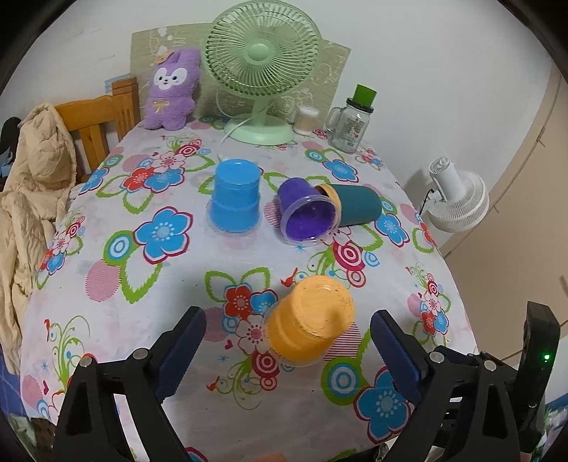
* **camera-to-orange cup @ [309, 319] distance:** 149 millimeters.
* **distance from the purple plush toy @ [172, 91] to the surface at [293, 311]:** 528 millimeters.
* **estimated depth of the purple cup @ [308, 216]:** 311 millimeters.
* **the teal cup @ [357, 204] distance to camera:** 303 millimeters.
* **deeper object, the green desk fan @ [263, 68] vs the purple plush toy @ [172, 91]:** The purple plush toy.
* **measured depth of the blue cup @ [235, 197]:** 235 millimeters.
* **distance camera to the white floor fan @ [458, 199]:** 592 millimeters.
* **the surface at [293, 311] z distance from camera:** 151 millimeters.
